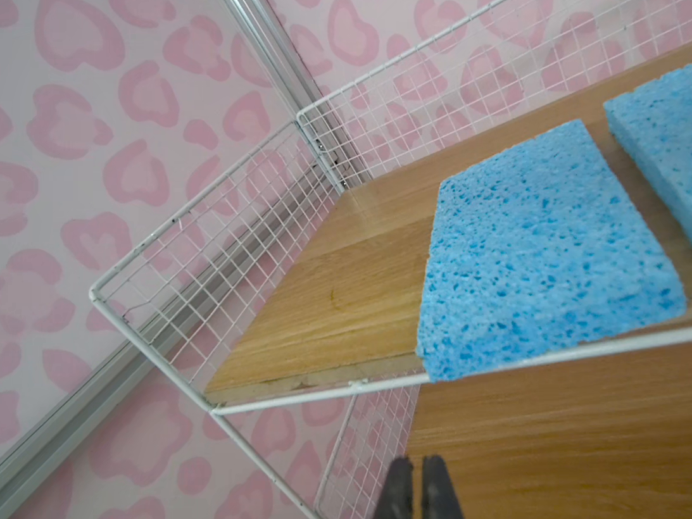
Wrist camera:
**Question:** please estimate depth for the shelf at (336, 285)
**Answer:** About 23.2cm.

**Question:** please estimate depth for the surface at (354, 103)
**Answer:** About 56.9cm.

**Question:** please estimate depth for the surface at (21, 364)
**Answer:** About 41.6cm.

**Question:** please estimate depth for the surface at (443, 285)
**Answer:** About 15.0cm.

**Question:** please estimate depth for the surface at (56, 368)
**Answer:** About 43.0cm.

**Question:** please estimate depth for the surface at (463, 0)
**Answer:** About 40.8cm.

